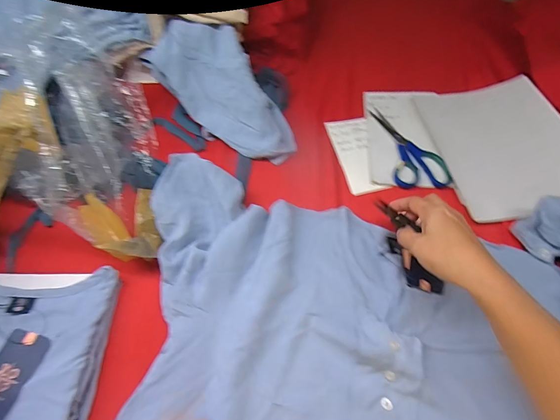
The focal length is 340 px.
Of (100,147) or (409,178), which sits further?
(409,178)

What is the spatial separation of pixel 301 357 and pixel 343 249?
14.8cm

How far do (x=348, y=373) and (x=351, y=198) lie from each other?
0.24m

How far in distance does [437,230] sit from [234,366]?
10.24 inches

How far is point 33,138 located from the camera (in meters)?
0.36

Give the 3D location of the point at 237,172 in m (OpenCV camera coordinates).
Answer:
(-0.068, -0.060, 0.541)

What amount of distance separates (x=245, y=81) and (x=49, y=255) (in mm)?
395

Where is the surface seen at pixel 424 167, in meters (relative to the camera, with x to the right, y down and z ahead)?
(0.222, -0.066, 0.522)

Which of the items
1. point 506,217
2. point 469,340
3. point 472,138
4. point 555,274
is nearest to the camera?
point 469,340

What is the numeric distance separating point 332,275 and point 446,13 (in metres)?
0.66

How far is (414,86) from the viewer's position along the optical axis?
0.64 meters

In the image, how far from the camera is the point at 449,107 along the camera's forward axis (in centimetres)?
58.3

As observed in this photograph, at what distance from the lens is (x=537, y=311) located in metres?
0.29

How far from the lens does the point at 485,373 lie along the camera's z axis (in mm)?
367

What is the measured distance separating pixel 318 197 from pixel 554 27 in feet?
1.54

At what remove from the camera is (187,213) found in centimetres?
46.0

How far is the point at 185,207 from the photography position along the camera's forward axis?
462 mm

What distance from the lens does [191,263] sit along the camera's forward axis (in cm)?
42.2

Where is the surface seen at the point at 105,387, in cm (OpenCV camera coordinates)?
(-20.0, 20.5, 38.7)

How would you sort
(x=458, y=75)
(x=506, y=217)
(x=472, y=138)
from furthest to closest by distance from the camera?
(x=458, y=75)
(x=472, y=138)
(x=506, y=217)

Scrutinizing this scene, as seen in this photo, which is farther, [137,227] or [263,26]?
[263,26]

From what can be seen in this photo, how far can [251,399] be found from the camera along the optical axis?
1.190 ft

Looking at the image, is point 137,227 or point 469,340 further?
point 137,227
